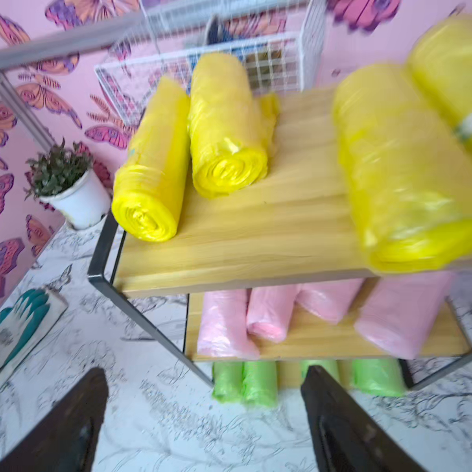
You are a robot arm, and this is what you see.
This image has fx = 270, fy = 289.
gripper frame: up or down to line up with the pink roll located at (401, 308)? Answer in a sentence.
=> Go down.
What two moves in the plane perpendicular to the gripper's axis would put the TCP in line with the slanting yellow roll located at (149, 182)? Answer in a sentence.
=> Move 38 millimetres left and 35 millimetres up.
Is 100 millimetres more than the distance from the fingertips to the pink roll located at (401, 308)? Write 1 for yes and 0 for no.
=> 0
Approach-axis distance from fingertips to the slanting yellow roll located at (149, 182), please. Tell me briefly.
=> Approximately 112 millimetres.
